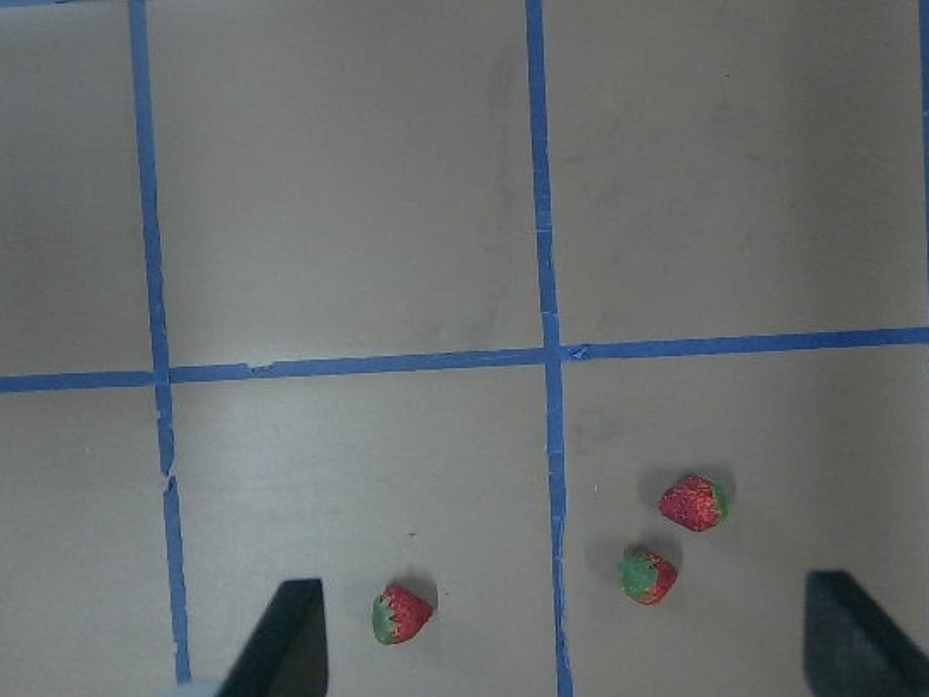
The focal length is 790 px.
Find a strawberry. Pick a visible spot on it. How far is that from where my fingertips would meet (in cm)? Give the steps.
Where the fingertips would meet: pixel (560, 595), depth ≈ 16.0 cm
Strawberry: pixel (401, 614), depth ≈ 47.6 cm
Forward = object depth − fingertip depth = 47.6 − 16.0 = 31.6 cm
Right of the fingertips ≈ -7.2 cm
Down from the fingertips ≈ 12.5 cm
Total distance = √(forward² + right² + down²) = √(31.6² + (-7.2)² + 12.5²) = 34.7 cm
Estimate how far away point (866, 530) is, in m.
0.49
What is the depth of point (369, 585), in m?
0.50
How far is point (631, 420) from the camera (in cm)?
49.1
